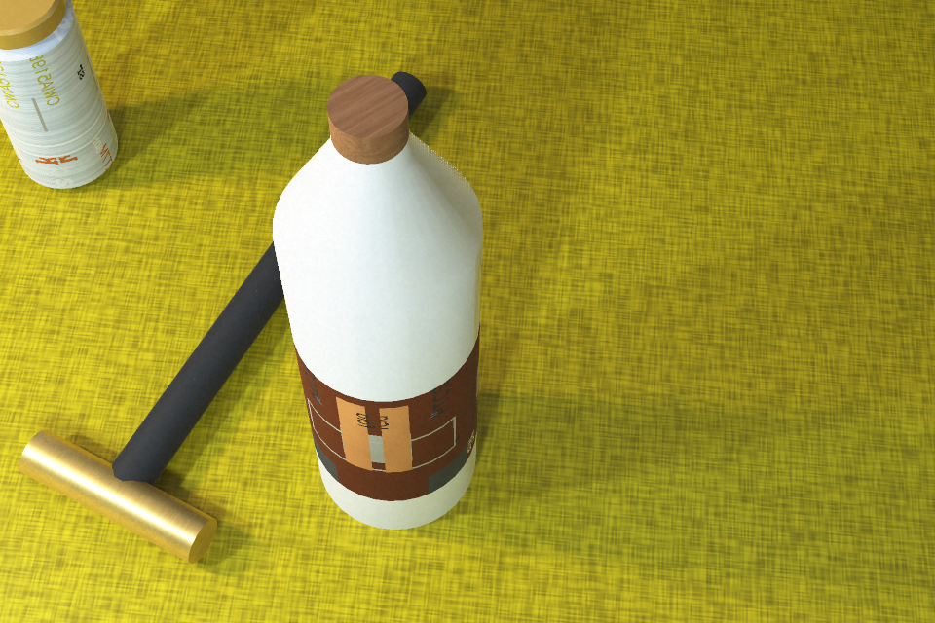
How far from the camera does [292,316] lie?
0.612 m

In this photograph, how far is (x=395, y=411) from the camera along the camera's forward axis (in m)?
0.642

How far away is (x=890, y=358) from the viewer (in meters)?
0.823

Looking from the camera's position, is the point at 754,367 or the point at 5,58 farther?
the point at 754,367

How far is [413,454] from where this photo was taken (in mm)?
686

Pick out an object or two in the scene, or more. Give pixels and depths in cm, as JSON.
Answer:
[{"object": "hammer", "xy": [171, 420], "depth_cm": 77.2}]

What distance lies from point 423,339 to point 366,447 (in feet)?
0.345

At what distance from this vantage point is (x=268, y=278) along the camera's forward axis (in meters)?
0.818

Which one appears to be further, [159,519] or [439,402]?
[159,519]

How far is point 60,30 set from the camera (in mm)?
777

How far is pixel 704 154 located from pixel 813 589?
29.0 centimetres

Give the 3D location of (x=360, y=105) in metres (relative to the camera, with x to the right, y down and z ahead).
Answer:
(-0.039, -0.076, 0.521)

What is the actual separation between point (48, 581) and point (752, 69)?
0.544 m

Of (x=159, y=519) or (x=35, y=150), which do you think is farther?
(x=35, y=150)

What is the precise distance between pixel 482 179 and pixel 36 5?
285mm

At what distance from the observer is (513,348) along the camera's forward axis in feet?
2.704

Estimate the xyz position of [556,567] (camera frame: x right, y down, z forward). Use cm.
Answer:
(4.8, 13.8, 75.7)

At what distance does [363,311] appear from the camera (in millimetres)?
566
